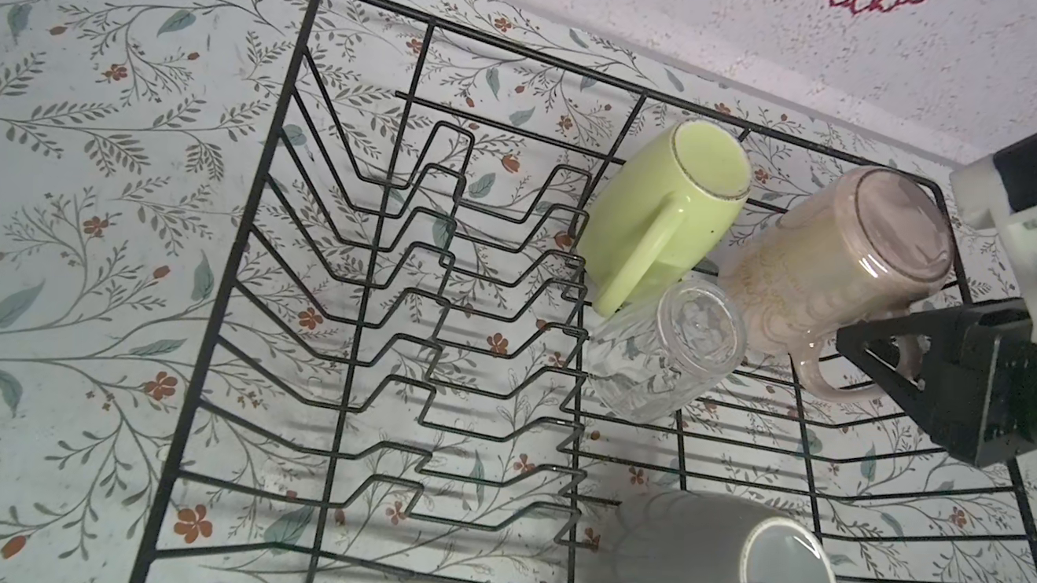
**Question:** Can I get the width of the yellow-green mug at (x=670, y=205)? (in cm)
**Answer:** Somewhere near 7.3 centimeters.

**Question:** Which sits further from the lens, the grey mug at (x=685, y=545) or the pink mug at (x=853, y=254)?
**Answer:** The pink mug is the farther one.

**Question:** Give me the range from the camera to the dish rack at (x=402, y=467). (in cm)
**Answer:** Its depth is about 32.1 centimeters.

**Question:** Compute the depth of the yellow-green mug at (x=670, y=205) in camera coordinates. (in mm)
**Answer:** 304 millimeters, roughly.

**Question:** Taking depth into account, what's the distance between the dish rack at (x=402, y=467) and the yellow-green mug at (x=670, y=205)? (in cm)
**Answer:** It's about 21.5 centimeters.

